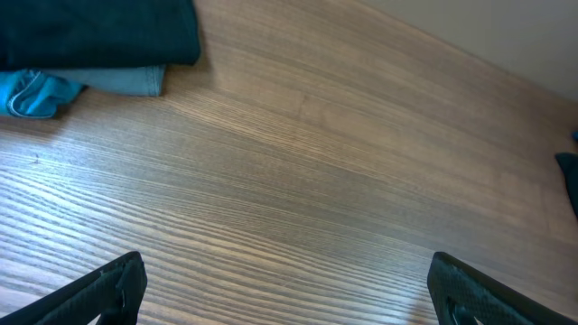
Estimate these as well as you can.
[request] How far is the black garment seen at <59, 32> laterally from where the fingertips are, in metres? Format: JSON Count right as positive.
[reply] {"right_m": -0.206}
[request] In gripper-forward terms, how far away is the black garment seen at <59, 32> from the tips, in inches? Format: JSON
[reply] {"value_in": 8.4}
